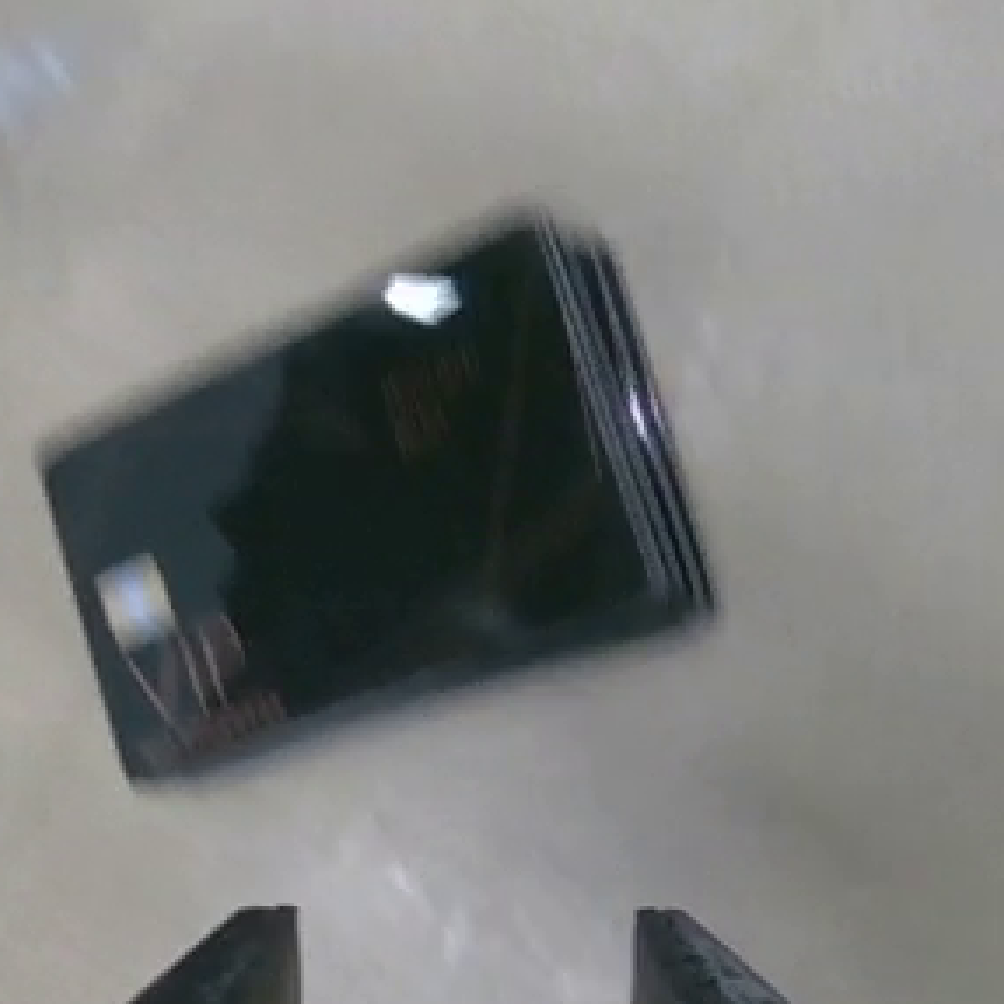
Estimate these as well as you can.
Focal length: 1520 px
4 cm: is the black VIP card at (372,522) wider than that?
yes
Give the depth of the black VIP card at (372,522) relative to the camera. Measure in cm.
20.8 cm or so.
